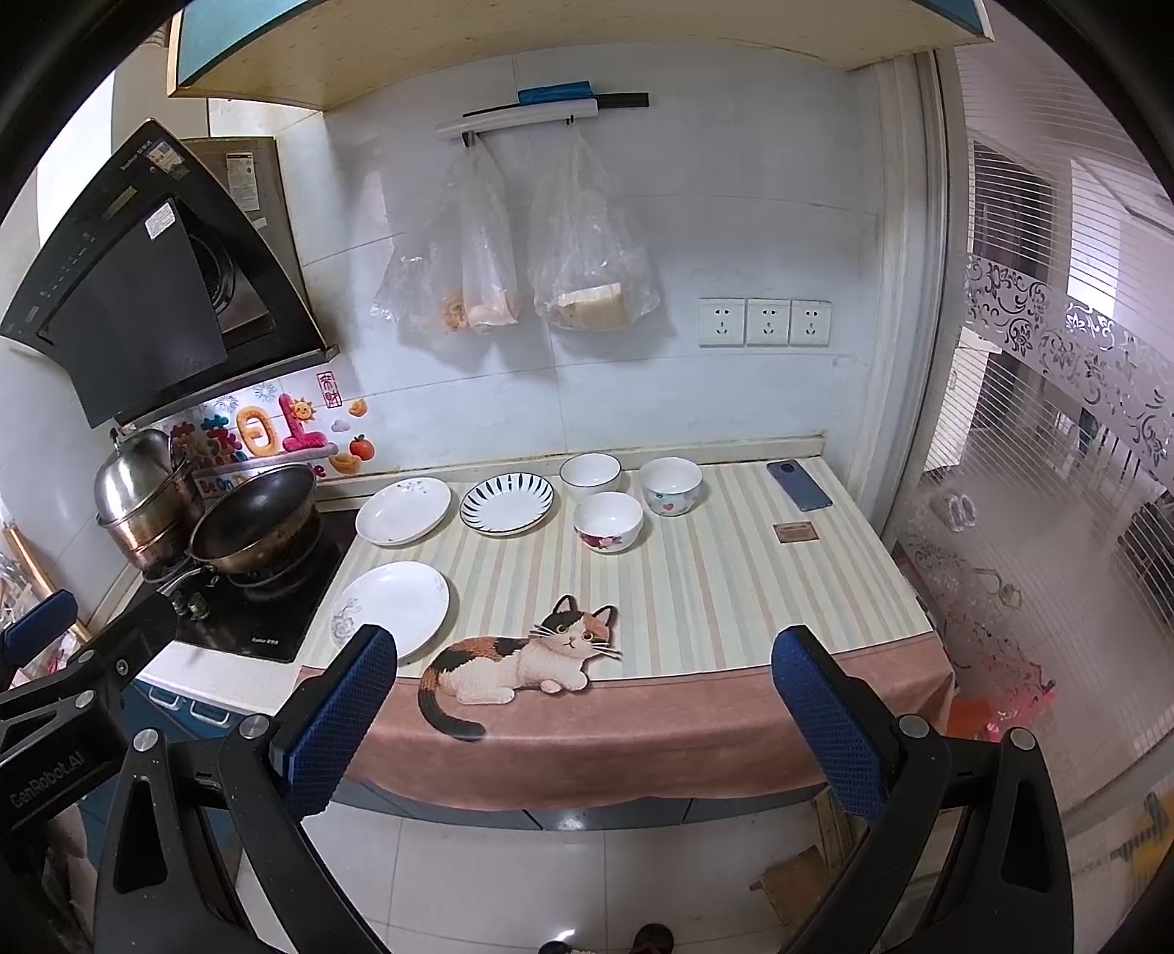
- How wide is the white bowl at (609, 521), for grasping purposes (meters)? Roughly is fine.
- That'd be about 0.12 meters.
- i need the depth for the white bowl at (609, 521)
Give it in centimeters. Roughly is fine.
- 78 centimeters, roughly.
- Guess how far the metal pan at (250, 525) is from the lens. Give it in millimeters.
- It's 782 millimeters away.
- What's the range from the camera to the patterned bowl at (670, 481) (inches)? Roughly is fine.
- That's 34 inches.
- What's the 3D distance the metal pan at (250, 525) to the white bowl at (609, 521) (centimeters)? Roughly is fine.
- My estimate is 76 centimeters.
